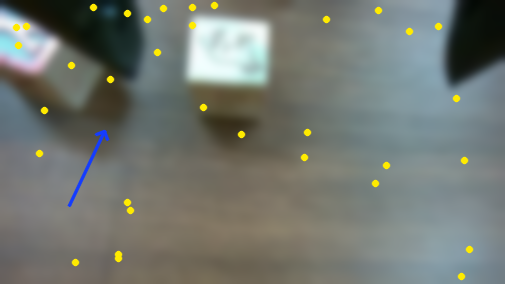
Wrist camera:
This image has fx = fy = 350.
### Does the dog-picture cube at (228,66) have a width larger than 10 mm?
Yes

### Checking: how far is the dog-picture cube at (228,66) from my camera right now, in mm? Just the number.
134

